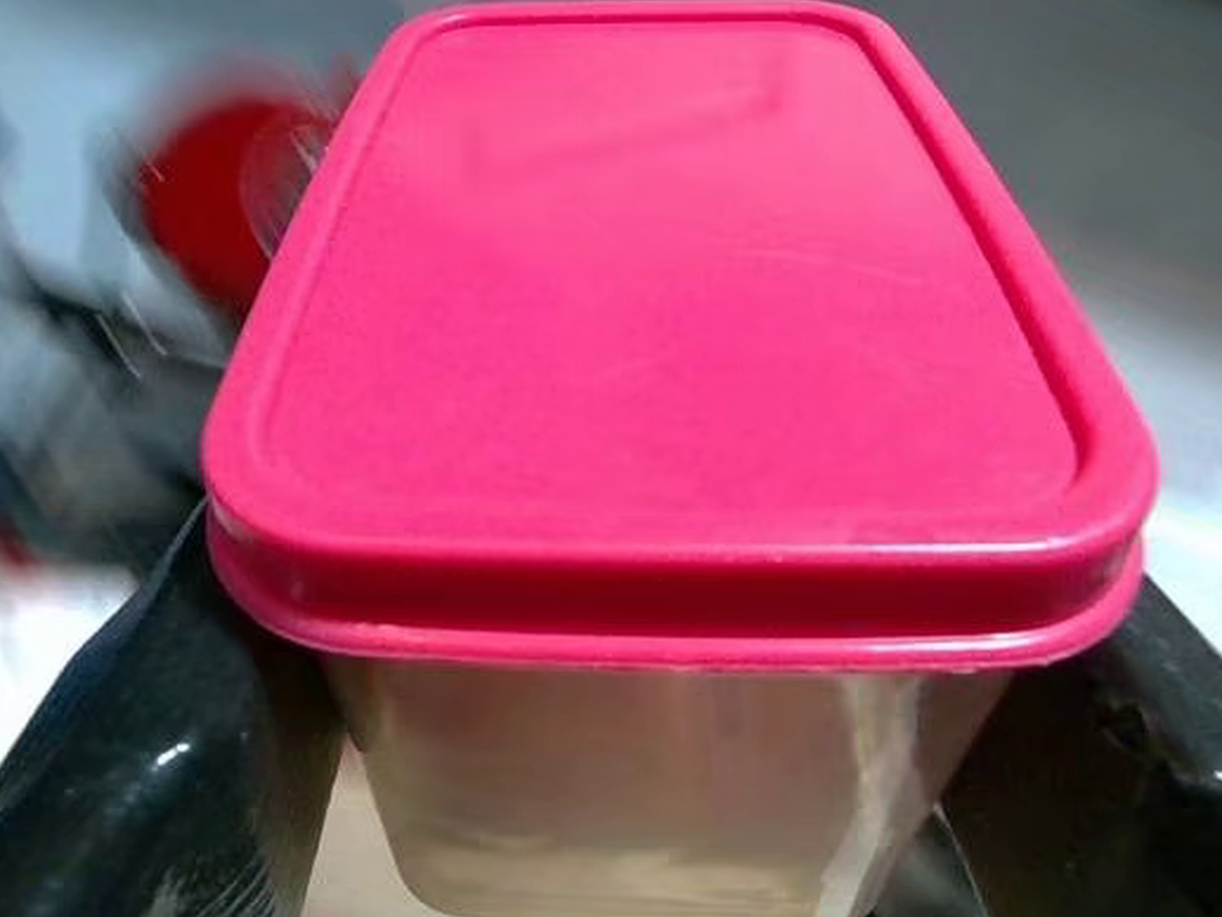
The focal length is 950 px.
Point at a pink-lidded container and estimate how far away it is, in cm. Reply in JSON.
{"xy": [674, 440], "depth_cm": 6.1}
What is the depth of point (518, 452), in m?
0.060
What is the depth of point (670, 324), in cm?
7.0
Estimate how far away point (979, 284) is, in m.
0.070
